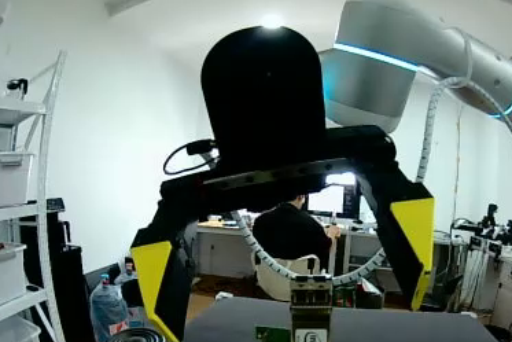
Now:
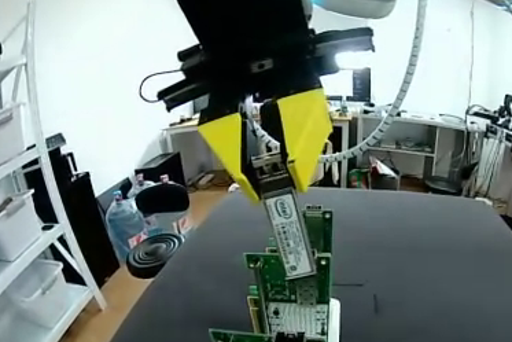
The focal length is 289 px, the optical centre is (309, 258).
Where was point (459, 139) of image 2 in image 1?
[443, 254]
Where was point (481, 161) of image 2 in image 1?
[465, 274]
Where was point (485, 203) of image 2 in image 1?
[470, 316]
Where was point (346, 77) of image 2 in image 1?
[337, 193]
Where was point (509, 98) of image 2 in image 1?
[493, 207]
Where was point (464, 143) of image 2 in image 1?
[448, 258]
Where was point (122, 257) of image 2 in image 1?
[101, 341]
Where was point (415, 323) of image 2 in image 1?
out of view
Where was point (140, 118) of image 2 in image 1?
[138, 207]
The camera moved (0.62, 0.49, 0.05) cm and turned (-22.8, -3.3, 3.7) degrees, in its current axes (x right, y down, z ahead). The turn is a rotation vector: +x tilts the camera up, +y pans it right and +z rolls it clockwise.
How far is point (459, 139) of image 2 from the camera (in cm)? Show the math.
Same point in image 1: (443, 254)
Lens distortion: too large to triangulate
Estimated depth ~ 236.3 cm
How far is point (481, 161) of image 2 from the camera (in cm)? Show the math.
Same point in image 1: (465, 274)
Lens distortion: too large to triangulate
Estimated depth ~ 227.0 cm
